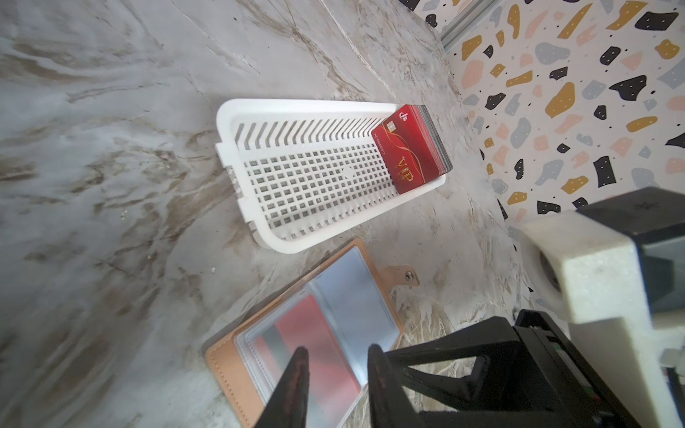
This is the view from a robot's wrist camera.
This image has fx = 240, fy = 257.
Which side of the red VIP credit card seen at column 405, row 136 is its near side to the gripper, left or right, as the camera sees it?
left
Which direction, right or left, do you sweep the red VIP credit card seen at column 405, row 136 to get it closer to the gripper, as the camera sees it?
left
